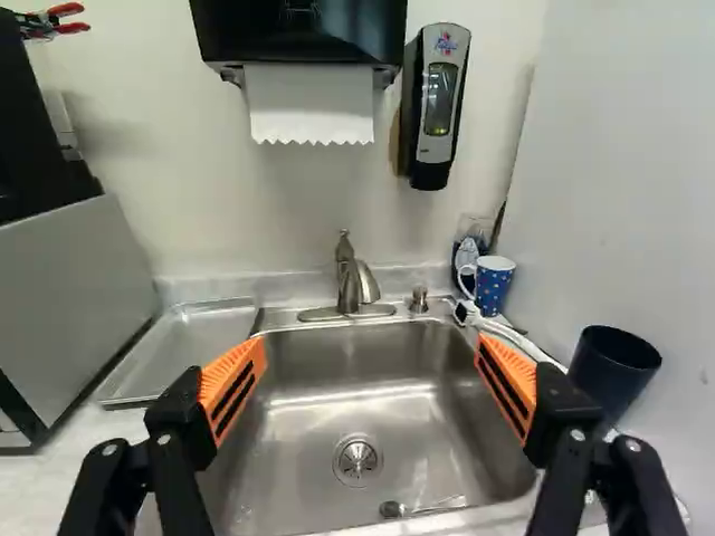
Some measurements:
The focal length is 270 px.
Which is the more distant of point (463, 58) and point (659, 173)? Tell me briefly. Point (463, 58) is deeper.
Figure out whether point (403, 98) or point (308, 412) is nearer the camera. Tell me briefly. Point (403, 98) sits closer.
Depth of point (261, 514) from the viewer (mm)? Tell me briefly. The depth is 505 millimetres.
